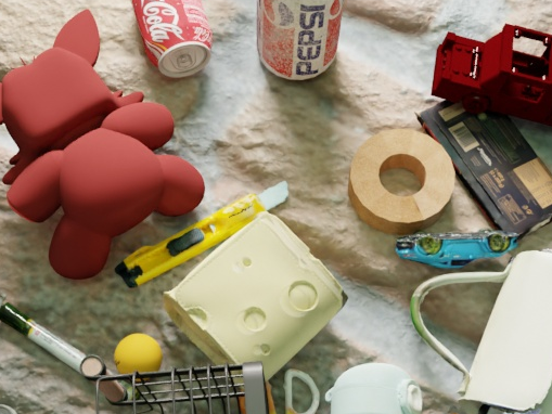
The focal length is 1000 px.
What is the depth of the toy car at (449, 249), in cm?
86.6
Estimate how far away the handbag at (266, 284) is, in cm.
83.3
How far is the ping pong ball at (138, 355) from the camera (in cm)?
83.7
